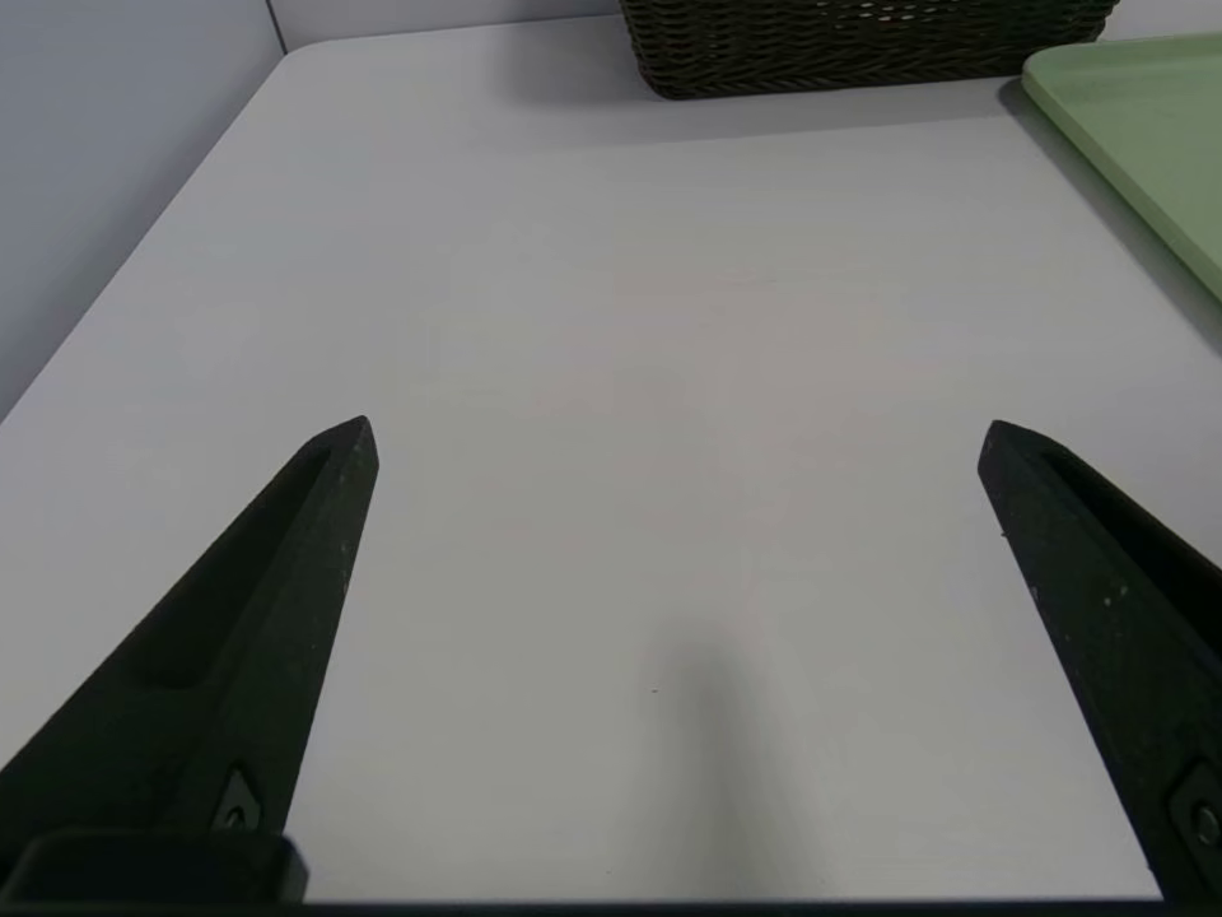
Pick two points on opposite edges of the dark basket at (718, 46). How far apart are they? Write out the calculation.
Actual size ≈ 21.1 cm
Edge pixels: (634, 49), (1040, 49)
Apparent size = 1040 - 634 = 406 px
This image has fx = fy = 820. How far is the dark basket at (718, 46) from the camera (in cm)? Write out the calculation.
Distance from the camera = focal length * actual size / apparent size = 820 * 21.1 / 406 = 42.6 cm
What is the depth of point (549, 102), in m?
0.462
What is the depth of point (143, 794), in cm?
6.3
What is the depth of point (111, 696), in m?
0.072
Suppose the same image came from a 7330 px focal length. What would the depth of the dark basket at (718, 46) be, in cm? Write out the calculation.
Distance from the camera = focal length * actual size / apparent size = 7330 * 21.1 / 406 = 380.9 cm
